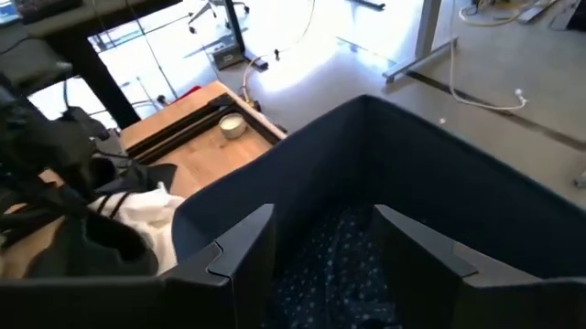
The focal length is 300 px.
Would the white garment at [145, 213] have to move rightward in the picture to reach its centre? Yes.
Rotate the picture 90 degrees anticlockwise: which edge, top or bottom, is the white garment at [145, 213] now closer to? Bottom.
